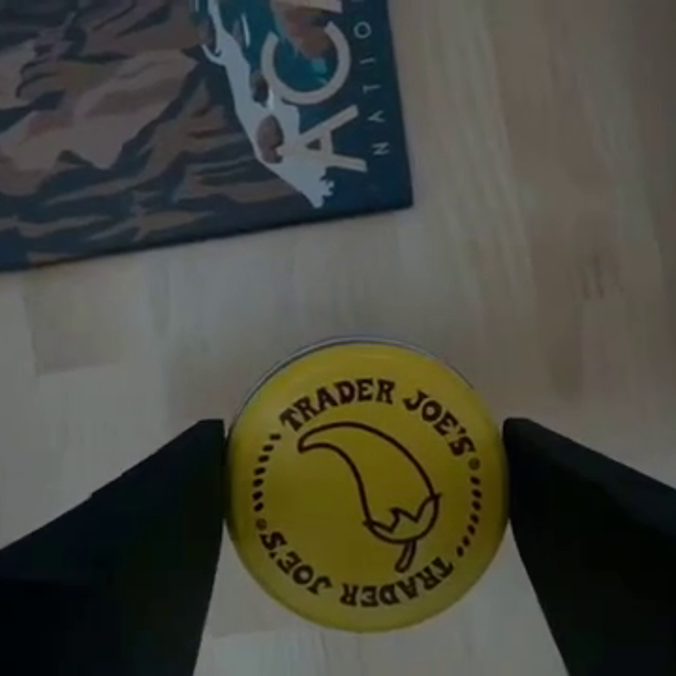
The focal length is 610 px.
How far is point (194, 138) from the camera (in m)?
0.199
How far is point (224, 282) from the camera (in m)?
0.206
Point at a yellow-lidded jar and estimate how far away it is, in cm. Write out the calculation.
Position in the image: (367, 483)
Edges: (367, 340), (367, 631)
Size in pixels = 631 - 340 = 291 px
Real size: about 4.6 cm
Distance from the camera = focal length * real size / size in pixels = 610 * 4.6 / 291 = 9.6 cm
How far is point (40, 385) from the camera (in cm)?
20.7
